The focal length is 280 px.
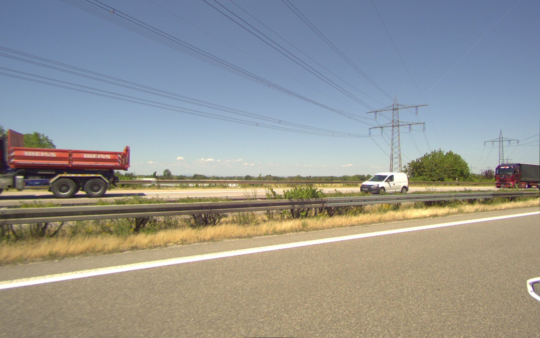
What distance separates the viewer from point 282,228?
7.60 meters

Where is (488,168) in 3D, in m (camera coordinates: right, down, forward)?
(52.64, -0.71, 67.27)

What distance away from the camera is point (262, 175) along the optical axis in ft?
105

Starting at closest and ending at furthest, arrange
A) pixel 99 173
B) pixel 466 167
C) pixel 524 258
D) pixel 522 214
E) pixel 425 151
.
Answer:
pixel 524 258, pixel 522 214, pixel 99 173, pixel 466 167, pixel 425 151

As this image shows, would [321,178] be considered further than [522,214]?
Yes

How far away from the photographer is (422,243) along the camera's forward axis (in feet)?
19.7

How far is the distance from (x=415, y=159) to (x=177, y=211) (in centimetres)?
5367

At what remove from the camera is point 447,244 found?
19.9 ft

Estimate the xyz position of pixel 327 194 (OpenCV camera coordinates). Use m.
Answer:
(1.89, 0.76, 9.47)

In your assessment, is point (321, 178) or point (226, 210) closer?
point (226, 210)

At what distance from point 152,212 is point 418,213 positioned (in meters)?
9.47

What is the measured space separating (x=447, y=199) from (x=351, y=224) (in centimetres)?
771

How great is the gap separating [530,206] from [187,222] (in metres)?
16.8

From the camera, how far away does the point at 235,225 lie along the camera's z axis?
7193 millimetres

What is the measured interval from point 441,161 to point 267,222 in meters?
58.5

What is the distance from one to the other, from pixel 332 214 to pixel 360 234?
8.03 feet

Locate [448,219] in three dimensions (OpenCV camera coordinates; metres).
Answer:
(5.92, 1.57, 9.28)

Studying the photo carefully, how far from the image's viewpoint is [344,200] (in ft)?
32.0

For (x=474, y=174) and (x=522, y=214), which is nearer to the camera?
(x=522, y=214)

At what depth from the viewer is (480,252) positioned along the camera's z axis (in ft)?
17.6

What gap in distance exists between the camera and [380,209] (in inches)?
406

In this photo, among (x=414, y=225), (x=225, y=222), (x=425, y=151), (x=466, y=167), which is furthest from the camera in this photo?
(x=425, y=151)

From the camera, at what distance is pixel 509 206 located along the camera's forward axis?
14412 mm
